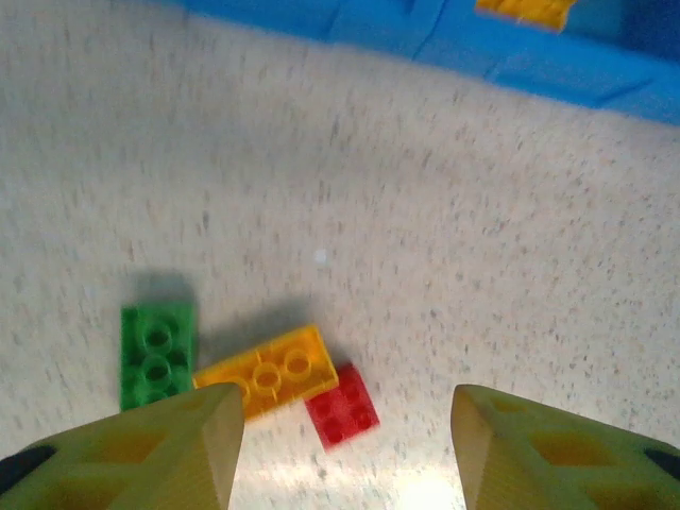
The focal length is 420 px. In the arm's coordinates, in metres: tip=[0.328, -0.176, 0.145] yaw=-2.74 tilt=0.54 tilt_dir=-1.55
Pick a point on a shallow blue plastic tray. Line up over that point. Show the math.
Shallow blue plastic tray: pixel (531, 52)
Going straight down, the gripper lands at: (297, 330)
Offset right in the picture: about 0.104 m
Offset up in the picture: about 0.130 m
Picture right, in the arm's axes = (cos(yaw), sin(yaw)) = (cos(-2.74), sin(-2.74)) = (-0.920, -0.391)
Picture up, in the arm's axes = (-sin(yaw), cos(yaw)) = (0.391, -0.920)
Move = offset right * picture right + offset up * picture up = 0.104 * (-0.920, -0.391) + 0.130 * (0.391, -0.920) = (-0.045, -0.160) m
New position = tip + move = (0.328, -0.176) + (-0.045, -0.160) = (0.283, -0.336) m
Distance to move = sqrt((-0.045)^2 + (-0.160)^2) = 0.166 m
Already lined up (within 0.02 m)? 0.166 >= 0.02, so no
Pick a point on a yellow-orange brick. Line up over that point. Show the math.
Yellow-orange brick: pixel (271, 372)
Going straight down, the gripper lands at: (297, 330)
Offset right in the picture: about -0.012 m
Offset up in the picture: about -0.020 m
Picture right, in the arm's axes = (cos(yaw), sin(yaw)) = (cos(-2.74), sin(-2.74)) = (-0.920, -0.391)
Picture up, in the arm's axes = (-sin(yaw), cos(yaw)) = (0.391, -0.920)
Move = offset right * picture right + offset up * picture up = -0.012 * (-0.920, -0.391) + (-0.020) * (0.391, -0.920) = (0.003, 0.023) m
New position = tip + move = (0.328, -0.176) + (0.003, 0.023) = (0.331, -0.153) m
Distance to move = sqrt(0.003^2 + 0.023^2) = 0.023 m
Already lined up (within 0.02 m)? 0.023 >= 0.02, so no
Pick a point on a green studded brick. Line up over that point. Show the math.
Green studded brick: pixel (157, 356)
Going straight down, the gripper lands at: (297, 330)
Offset right in the picture: about -0.066 m
Offset up in the picture: about -0.011 m
Picture right, in the arm's axes = (cos(yaw), sin(yaw)) = (cos(-2.74), sin(-2.74)) = (-0.920, -0.391)
Picture up, in the arm's axes = (-sin(yaw), cos(yaw)) = (0.391, -0.920)
Move = offset right * picture right + offset up * picture up = -0.066 * (-0.920, -0.391) + (-0.011) * (0.391, -0.920) = (0.056, 0.036) m
New position = tip + move = (0.328, -0.176) + (0.056, 0.036) = (0.384, -0.140) m
Distance to move = sqrt(0.056^2 + 0.036^2) = 0.067 m
Already lined up (within 0.02 m)? 0.067 >= 0.02, so no
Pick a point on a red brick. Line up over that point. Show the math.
Red brick: pixel (342, 406)
Going straight down, the gripper lands at: (297, 330)
Offset right in the picture: about 0.023 m
Offset up in the picture: about -0.039 m
Picture right, in the arm's axes = (cos(yaw), sin(yaw)) = (cos(-2.74), sin(-2.74)) = (-0.920, -0.391)
Picture up, in the arm's axes = (-sin(yaw), cos(yaw)) = (0.391, -0.920)
Move = offset right * picture right + offset up * picture up = 0.023 * (-0.920, -0.391) + (-0.039) * (0.391, -0.920) = (-0.036, 0.027) m
New position = tip + move = (0.328, -0.176) + (-0.036, 0.027) = (0.292, -0.149) m
Distance to move = sqrt((-0.036)^2 + 0.027^2) = 0.045 m
Already lined up (within 0.02 m)? 0.045 >= 0.02, so no
